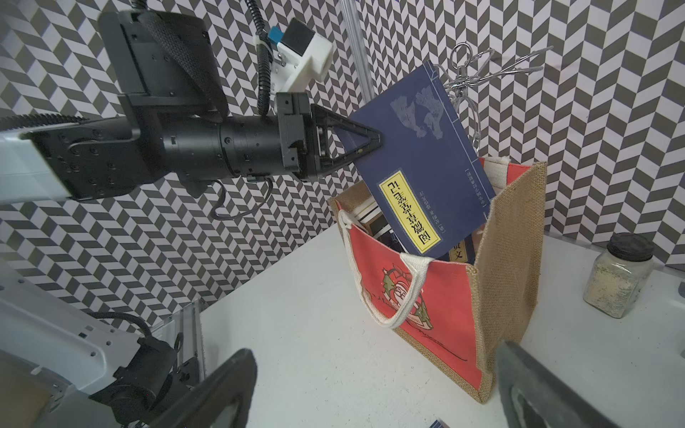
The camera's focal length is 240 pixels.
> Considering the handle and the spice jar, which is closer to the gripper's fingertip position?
handle
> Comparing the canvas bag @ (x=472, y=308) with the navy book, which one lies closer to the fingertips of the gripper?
canvas bag
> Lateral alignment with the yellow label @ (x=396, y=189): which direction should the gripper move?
right
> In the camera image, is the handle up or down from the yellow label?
down
